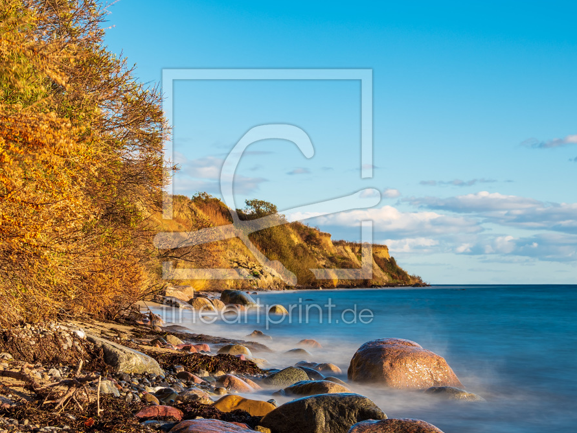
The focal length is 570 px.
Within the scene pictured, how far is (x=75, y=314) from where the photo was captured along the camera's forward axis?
13.7m

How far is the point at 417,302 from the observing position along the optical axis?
2323 inches

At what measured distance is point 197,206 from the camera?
48.8 metres

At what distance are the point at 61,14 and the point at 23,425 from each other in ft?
34.7

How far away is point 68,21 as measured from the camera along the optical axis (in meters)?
13.8

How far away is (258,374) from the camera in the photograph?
1351 cm

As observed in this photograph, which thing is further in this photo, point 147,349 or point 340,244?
point 340,244

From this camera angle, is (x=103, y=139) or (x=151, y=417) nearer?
(x=151, y=417)

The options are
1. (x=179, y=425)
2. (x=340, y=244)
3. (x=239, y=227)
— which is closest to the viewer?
(x=179, y=425)

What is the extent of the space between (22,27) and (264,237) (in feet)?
186

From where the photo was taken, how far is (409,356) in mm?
13303

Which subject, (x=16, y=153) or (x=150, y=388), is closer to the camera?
(x=16, y=153)

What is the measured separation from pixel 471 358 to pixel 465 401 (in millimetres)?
8849

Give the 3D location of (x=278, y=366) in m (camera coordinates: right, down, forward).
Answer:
(-0.28, 4.14, 15.78)

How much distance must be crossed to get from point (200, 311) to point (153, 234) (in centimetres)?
1126

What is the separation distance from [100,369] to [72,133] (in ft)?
14.4

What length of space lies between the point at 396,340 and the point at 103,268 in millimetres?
7735

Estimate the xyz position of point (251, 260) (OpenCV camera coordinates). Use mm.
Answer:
(-3858, 4522, 58782)

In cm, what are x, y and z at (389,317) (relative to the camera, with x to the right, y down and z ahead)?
(621, 624, 3542)

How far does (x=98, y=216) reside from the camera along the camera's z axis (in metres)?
13.8

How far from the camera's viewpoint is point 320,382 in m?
11.1

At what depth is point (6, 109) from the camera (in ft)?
27.5

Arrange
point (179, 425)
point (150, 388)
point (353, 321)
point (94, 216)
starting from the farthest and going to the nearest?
1. point (353, 321)
2. point (94, 216)
3. point (150, 388)
4. point (179, 425)
